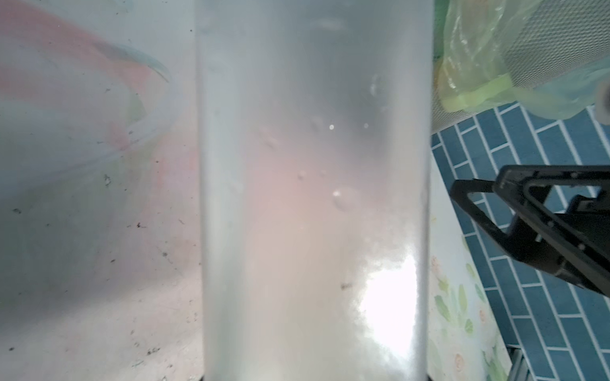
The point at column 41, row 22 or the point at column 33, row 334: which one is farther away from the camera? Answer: The point at column 41, row 22
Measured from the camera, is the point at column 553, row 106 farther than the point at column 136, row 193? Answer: Yep
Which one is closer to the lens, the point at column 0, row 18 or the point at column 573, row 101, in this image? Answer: The point at column 0, row 18
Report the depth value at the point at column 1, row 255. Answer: ~154 mm
